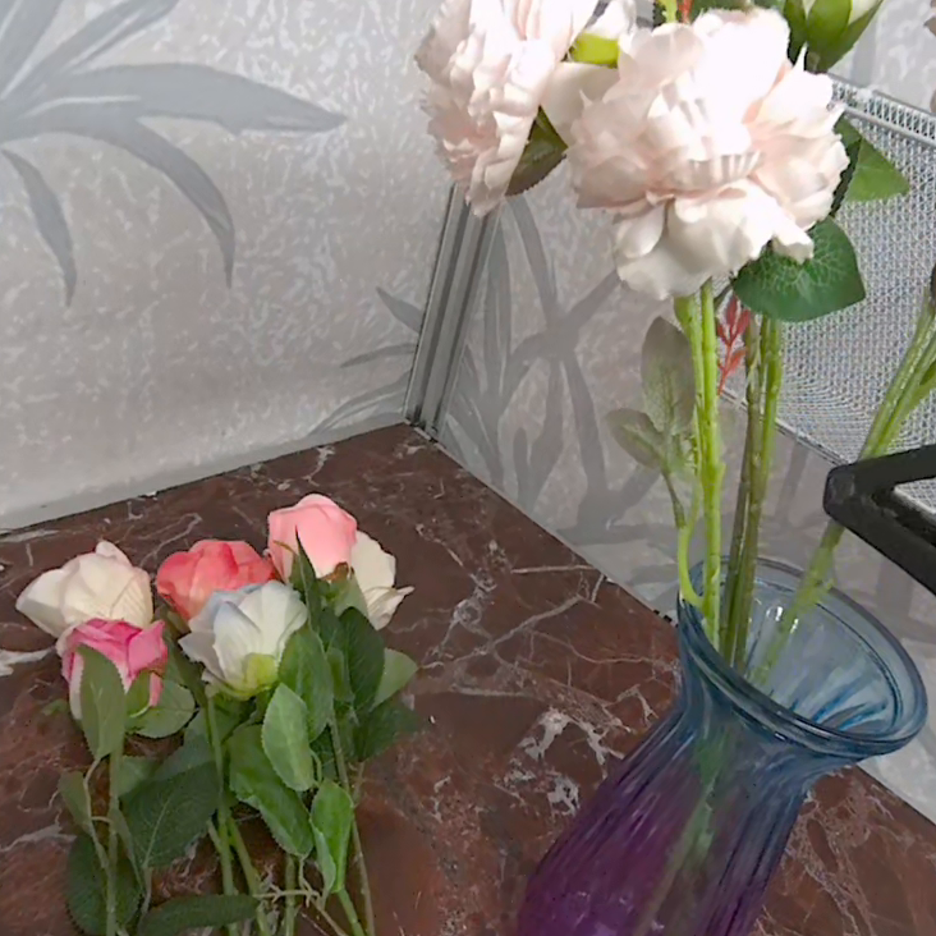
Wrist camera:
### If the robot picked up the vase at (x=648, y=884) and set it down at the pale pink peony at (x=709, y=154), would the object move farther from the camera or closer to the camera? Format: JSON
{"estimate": "closer"}

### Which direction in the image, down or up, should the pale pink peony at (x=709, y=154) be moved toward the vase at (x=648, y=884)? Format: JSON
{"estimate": "down"}

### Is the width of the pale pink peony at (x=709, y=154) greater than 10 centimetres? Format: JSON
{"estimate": false}

